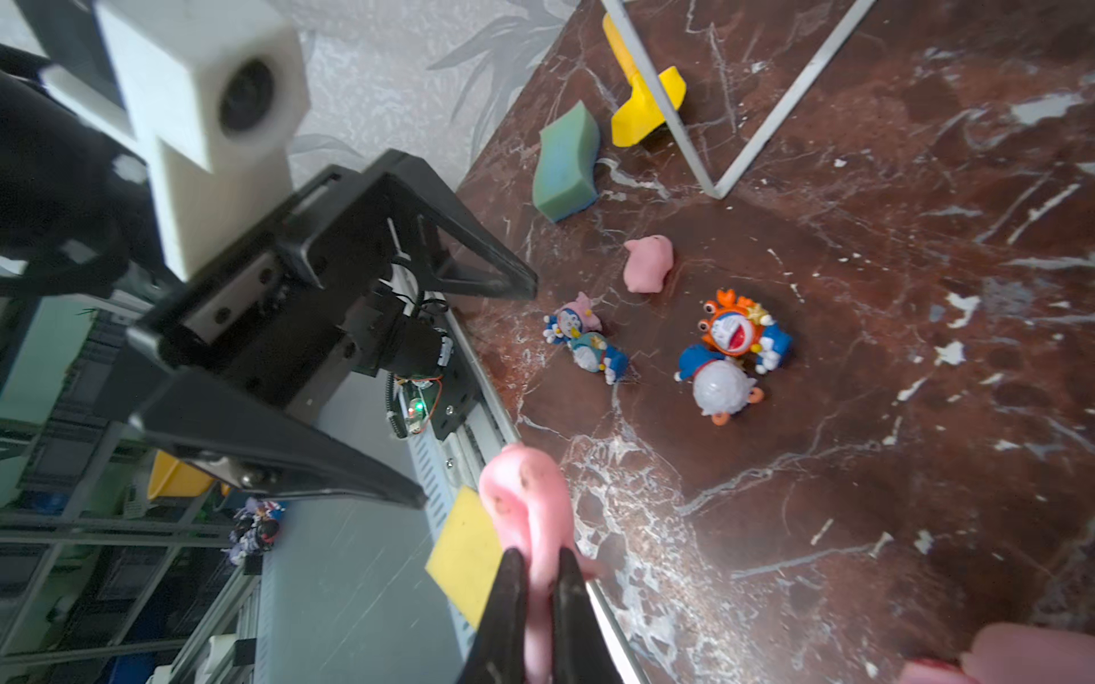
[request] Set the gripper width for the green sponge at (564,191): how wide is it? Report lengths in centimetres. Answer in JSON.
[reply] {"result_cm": 6.1}
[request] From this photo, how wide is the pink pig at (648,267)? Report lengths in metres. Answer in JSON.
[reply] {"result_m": 0.034}
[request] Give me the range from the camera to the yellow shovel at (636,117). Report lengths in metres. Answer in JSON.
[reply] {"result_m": 0.378}
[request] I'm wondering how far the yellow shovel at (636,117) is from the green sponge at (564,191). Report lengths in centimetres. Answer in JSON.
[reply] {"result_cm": 9.8}
